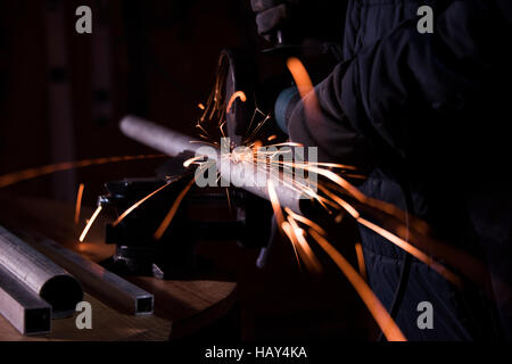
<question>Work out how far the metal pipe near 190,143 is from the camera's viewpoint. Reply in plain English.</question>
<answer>The estimated depth of the metal pipe near 190,143 from the camera is 158.8 centimeters.</answer>
